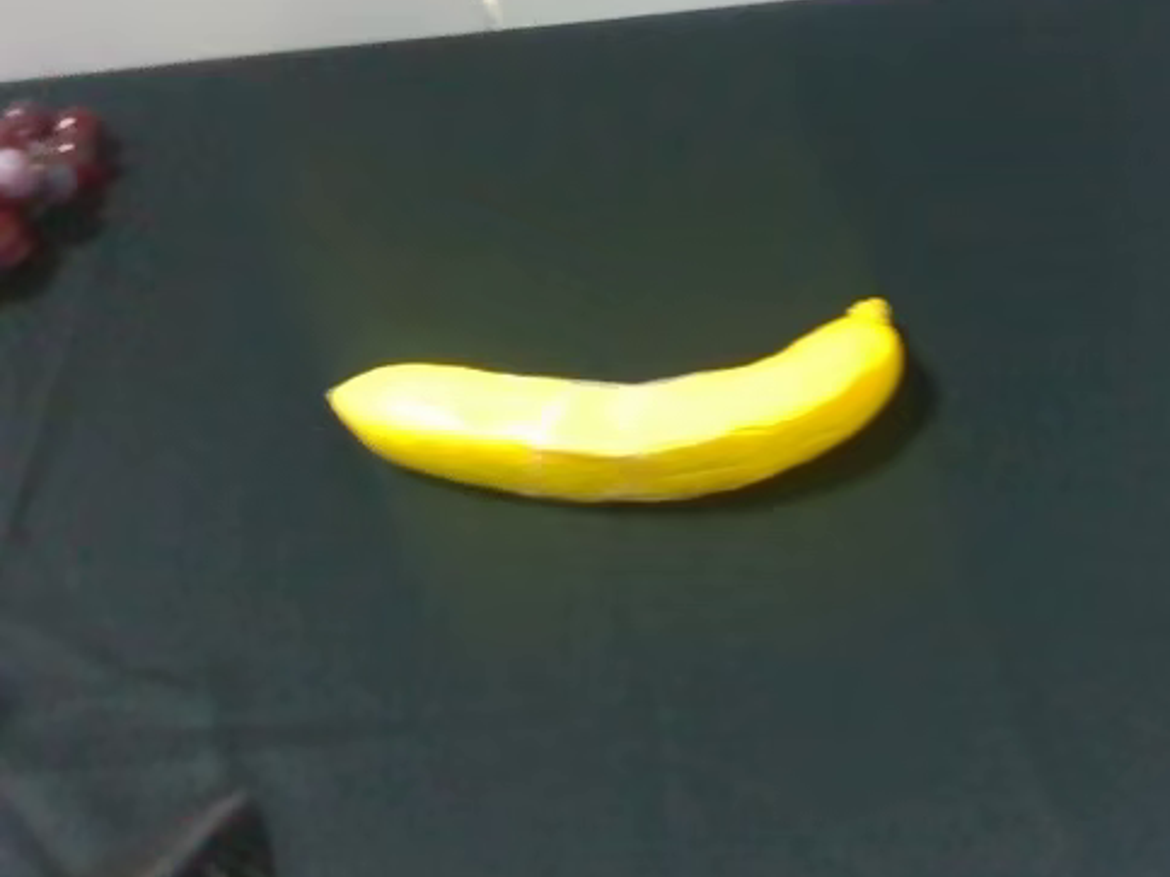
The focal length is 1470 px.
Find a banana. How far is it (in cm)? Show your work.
Pixel: (680, 438)
Edges: (376, 454), (898, 383)
Span in pixels = √((898 − 376)² + (454 − 383)²) = 527 px
Physical span ≈ 17.0 cm
Depth = focal length × physical span / span in pixels = 1470 × 17.0 / 527 = 47.4 cm
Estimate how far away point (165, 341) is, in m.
0.53
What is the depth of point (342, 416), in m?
0.50
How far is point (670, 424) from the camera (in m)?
0.45
